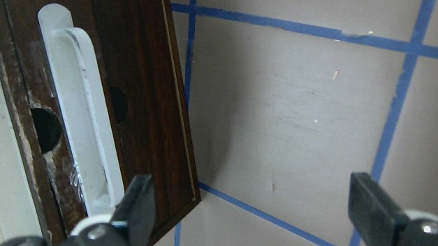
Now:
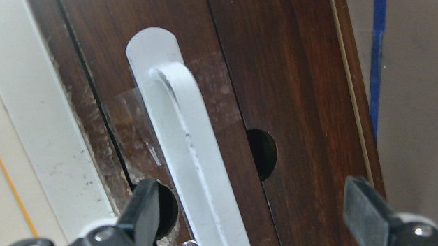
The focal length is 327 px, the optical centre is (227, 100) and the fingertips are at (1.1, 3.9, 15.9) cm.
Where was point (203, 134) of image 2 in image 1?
[94, 72]
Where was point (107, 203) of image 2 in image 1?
[8, 120]
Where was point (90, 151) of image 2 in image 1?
[3, 77]
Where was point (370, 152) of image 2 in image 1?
[184, 118]
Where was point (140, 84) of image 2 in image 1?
[45, 38]
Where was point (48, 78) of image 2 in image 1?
out of view
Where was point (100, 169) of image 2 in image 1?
[10, 91]
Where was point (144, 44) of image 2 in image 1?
[51, 12]
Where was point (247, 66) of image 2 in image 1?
[112, 44]
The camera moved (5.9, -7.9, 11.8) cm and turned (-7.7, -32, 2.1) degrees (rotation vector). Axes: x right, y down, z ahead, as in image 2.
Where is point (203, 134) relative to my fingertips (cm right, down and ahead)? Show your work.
Same point in image 1: (94, 72)
Lens distortion: small
With the camera's turn undone = (94, 72) rotated by (7.7, 32, -2.1) degrees = (282, 30)
Parallax in y = 30 - 134 = -104 px
Pixels from centre = 30 - 100 = -70 px
Depth = (focal length * move down - pixels from centre * move ahead) / parallax = (327 * (-7.9) - (-70) * 11.8) / (-104) = (-2583.3 - (-826)) / (-104) = -1757.3 / (-104) = 16.9 cm
Right of the camera = (x - centre x) * depth / focal length = (203 - 227) * 16.9 / 327 = -1.2 cm
Down from the camera = (y - centre y) * depth / focal length = (134 - 100) * 16.9 / 327 = 1.8 cm
Offset = (right, down, depth) - fingertips = (-1.2, 1.8, 16.9) - (1.1, 3.9, 15.9) = (-2.3, -2.1, 1.0) cm
Between the fingers? no
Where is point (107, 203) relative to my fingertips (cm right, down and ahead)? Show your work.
Same point in image 1: (8, 120)
Lens distortion: small
With the camera's turn undone = (8, 120) rotated by (7.7, 32, -2.1) degrees = (217, 79)
Parallax in y = 79 - 203 = -124 px
Pixels from centre = 79 - 100 = -21 px
Depth = (focal length * move down - pixels from centre * move ahead) / parallax = (327 * (-7.9) - (-21) * 11.8) / (-124) = (-2583.3 - (-247.8)) / (-124) = -2335.5 / (-124) = 18.8 cm
Right of the camera = (x - centre x) * depth / focal length = (107 - 227) * 18.8 / 327 = -6.9 cm
Down from the camera = (y - centre y) * depth / focal length = (203 - 100) * 18.8 / 327 = 5.9 cm
Offset = (right, down, depth) - fingertips = (-6.9, 5.9, 18.8) - (1.1, 3.9, 15.9) = (-8.0, 2.0, 2.9) cm
Between the fingers? no
